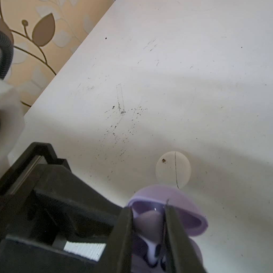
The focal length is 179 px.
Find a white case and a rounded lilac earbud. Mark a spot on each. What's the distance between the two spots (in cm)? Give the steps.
White case: pixel (174, 170), depth ~ 24.0 cm
Rounded lilac earbud: pixel (145, 222), depth ~ 9.2 cm
Gap across the image ~ 4.0 cm
Depth gap = 24.0 - 9.2 = 14.8 cm
Total distance = sqrt(gap across the image**2 + depth gap**2) = sqrt(4.0**2 + 14.8**2) = 15.3 cm
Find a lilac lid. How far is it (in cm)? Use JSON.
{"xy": [170, 194], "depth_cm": 10.6}
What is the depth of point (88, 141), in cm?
36.4
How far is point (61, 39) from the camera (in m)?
0.638
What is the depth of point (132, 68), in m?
0.429
